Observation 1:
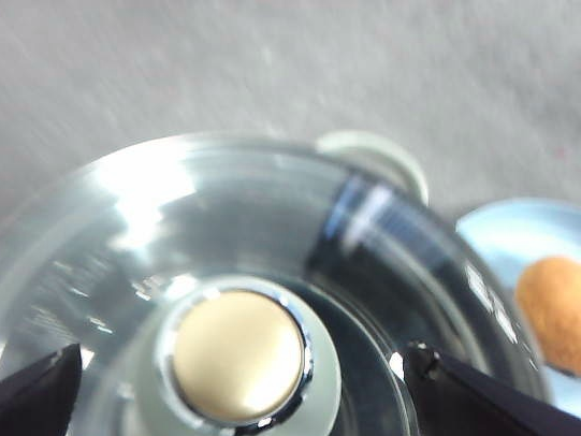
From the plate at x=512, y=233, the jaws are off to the left as seen in the photo.
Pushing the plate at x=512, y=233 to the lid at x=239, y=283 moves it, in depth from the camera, closer
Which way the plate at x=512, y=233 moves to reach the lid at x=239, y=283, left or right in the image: left.
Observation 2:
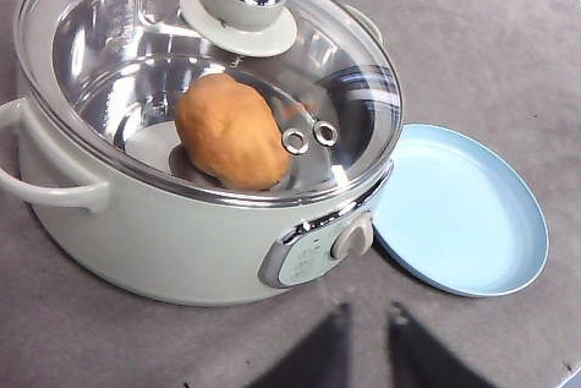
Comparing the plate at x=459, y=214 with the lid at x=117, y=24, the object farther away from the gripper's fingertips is the plate.
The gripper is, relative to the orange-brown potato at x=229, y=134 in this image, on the right.
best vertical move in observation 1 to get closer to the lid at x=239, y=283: up
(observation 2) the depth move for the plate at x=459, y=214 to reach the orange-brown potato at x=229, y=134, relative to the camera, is closer
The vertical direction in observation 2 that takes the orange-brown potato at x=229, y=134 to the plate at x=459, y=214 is down.
